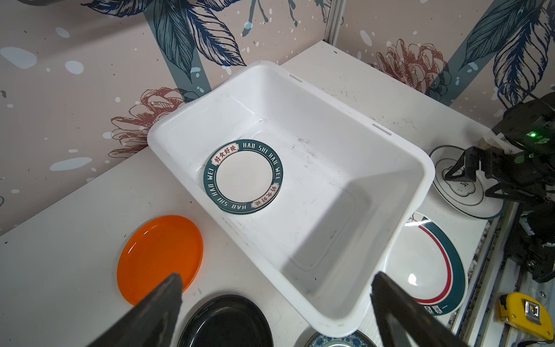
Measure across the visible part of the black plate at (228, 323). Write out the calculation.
True size ~ 12.6 cm
Opposite edges: (189, 320), (266, 320)
Size in the image = 266 - 189 = 77 px
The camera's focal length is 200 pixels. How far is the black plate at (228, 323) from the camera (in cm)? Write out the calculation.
Distance = focal length * true size / size in the image = 200 * 12.6 / 77 = 32.7 cm
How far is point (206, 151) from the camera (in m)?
0.476
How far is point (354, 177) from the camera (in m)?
0.461
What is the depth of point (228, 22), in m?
0.511
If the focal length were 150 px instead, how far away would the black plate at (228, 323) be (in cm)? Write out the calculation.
Distance = focal length * true size / size in the image = 150 * 12.6 / 77 = 24.5 cm
